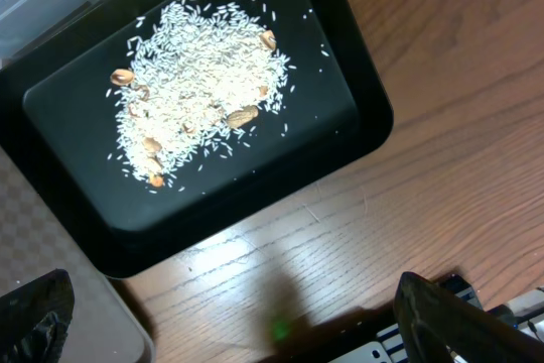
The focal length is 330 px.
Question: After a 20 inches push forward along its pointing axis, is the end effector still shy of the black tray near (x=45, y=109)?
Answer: No

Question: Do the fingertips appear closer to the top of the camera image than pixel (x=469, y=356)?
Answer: Yes

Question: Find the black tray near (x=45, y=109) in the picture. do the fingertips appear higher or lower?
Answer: Lower

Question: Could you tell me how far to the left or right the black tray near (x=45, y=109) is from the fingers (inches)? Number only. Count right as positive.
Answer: -6

